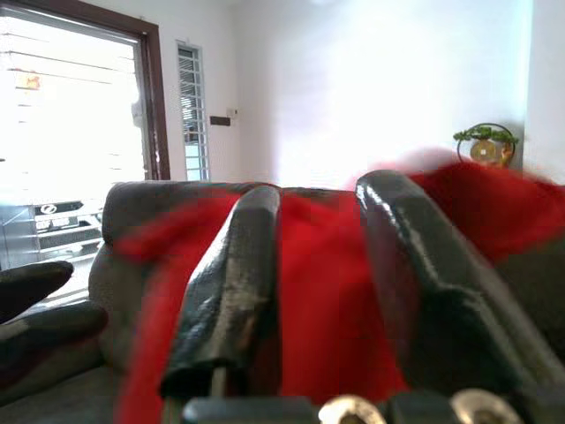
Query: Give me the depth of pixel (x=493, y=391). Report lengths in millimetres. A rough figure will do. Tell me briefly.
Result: 63 mm, roughly.
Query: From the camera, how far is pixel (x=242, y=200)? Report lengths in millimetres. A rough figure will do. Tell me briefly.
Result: Approximately 82 mm.
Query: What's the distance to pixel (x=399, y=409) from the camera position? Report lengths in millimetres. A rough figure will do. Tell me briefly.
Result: Looks like 58 mm.
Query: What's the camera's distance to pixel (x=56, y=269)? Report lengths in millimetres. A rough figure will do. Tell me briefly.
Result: Roughly 216 mm.
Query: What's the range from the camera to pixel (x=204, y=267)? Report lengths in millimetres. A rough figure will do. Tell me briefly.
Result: The depth is 70 mm.
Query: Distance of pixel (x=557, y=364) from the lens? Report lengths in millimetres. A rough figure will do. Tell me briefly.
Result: About 63 mm from the camera.
